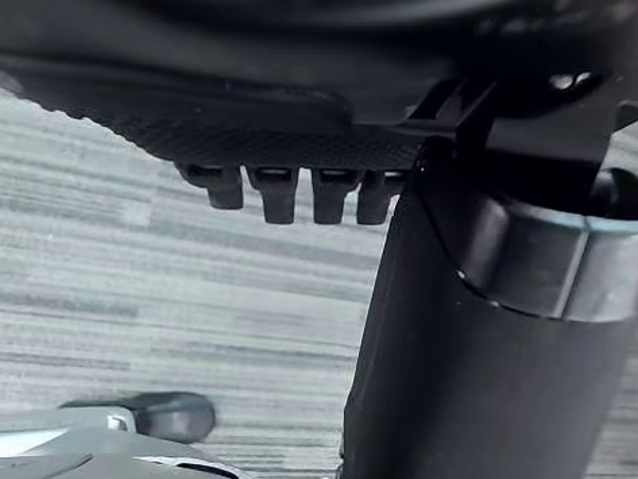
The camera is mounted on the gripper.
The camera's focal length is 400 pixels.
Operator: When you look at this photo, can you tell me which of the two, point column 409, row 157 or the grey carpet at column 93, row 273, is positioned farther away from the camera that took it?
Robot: The grey carpet at column 93, row 273, it's more distant.
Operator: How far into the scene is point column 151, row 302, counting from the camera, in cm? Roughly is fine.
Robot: Its depth is about 55cm.
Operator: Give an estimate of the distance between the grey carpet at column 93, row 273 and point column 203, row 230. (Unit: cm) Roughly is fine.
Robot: My estimate is 15cm.
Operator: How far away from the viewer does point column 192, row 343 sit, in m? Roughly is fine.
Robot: Its depth is about 0.55m.
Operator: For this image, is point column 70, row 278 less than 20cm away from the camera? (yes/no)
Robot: no
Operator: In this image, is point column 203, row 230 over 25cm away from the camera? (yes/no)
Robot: yes
